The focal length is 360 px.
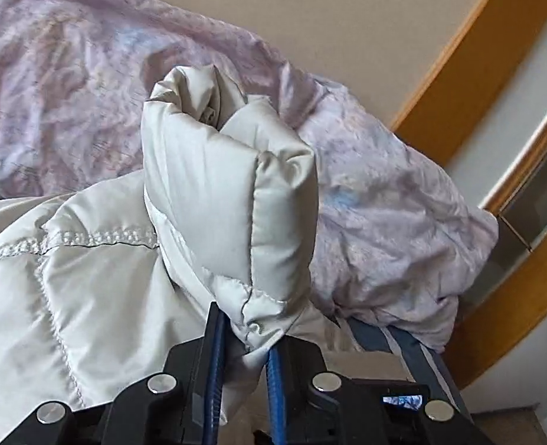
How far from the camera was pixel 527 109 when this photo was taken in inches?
25.89

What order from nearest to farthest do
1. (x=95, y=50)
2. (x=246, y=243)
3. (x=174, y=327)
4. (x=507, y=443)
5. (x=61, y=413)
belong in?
(x=61, y=413), (x=246, y=243), (x=174, y=327), (x=95, y=50), (x=507, y=443)

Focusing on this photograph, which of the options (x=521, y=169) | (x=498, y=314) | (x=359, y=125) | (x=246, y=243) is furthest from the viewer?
(x=498, y=314)

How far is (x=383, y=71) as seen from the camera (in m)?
0.58

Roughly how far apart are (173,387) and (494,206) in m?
0.93

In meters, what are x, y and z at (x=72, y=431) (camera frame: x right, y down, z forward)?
(-0.042, 0.045, 0.059)

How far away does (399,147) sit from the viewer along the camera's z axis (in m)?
0.53

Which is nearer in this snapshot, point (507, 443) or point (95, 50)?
point (95, 50)

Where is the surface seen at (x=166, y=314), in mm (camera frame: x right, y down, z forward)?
(-44, 39, 144)

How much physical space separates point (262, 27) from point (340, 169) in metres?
0.25

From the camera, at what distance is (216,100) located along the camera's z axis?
11.8 centimetres

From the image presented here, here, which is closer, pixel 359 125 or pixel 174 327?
pixel 174 327

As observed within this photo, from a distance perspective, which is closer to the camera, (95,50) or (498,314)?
(95,50)

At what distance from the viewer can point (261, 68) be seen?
45.2 centimetres

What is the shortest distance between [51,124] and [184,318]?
12.01 inches

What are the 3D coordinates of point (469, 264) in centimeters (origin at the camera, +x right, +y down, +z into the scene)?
(42.8, 9.0, 70.5)

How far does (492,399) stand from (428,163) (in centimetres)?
202.7

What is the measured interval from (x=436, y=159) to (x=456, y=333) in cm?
132.4

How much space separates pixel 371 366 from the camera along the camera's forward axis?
0.876 ft

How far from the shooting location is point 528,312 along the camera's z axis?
1345 millimetres

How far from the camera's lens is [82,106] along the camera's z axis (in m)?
0.34

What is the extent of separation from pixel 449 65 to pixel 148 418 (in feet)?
2.29

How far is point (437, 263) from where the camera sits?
661 mm
